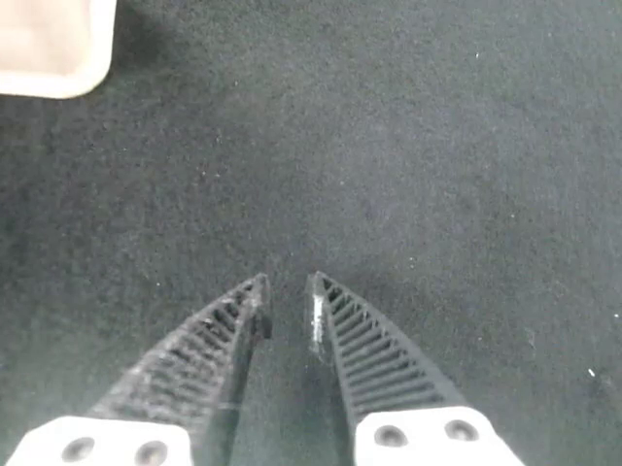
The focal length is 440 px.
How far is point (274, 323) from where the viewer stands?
157mm

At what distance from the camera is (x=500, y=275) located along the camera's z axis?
0.184 m

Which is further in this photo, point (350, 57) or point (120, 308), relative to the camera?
point (350, 57)

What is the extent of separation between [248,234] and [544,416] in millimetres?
135

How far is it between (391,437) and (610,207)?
0.611ft

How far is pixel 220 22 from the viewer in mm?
185

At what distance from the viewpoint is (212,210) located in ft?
0.541

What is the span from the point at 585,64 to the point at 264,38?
16.3cm

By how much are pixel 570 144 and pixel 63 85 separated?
218mm

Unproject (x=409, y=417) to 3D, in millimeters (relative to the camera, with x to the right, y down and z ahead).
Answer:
(18, 33, 77)

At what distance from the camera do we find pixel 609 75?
226mm

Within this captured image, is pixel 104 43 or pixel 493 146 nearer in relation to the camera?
pixel 104 43

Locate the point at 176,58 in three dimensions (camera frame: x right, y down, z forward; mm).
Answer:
(-52, -67, 177)

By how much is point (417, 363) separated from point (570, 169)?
0.526 ft

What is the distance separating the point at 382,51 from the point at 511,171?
0.079 metres

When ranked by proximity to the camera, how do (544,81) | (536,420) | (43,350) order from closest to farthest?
(43,350) < (536,420) < (544,81)

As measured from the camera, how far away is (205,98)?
176mm

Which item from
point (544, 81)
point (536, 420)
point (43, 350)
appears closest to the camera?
point (43, 350)

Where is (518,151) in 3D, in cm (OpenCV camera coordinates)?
(9.7, -3.4, 20.2)

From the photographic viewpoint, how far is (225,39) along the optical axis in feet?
0.604

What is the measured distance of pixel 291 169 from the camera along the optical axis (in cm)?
17.6

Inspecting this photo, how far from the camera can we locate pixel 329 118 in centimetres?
18.5

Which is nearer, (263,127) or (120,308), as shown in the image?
(120,308)
